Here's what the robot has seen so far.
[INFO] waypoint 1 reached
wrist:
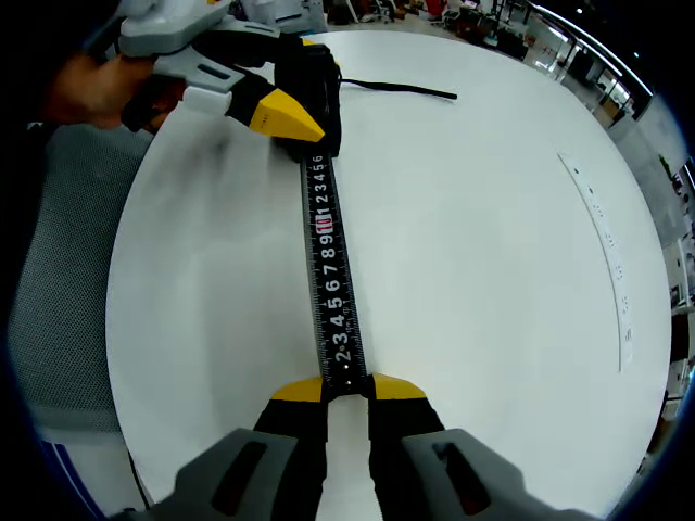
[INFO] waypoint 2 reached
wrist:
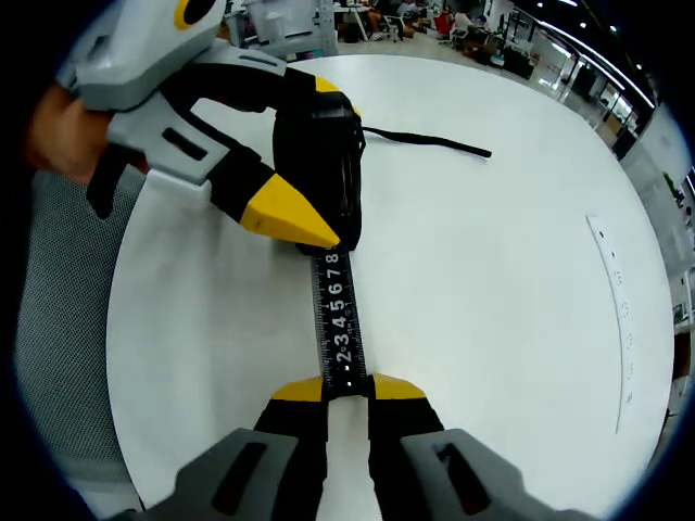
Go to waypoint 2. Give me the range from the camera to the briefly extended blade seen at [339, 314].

around 12.6 centimetres

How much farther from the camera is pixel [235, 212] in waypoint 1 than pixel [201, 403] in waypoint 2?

4.6 centimetres

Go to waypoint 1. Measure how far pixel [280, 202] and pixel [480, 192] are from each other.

around 16.2 centimetres

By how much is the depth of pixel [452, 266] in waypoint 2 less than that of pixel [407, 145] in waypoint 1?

2.8 centimetres

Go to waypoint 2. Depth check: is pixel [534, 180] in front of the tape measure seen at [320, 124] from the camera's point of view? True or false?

false

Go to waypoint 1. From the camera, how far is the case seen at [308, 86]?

around 11.5 centimetres

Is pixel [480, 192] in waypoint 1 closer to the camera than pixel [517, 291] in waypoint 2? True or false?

false

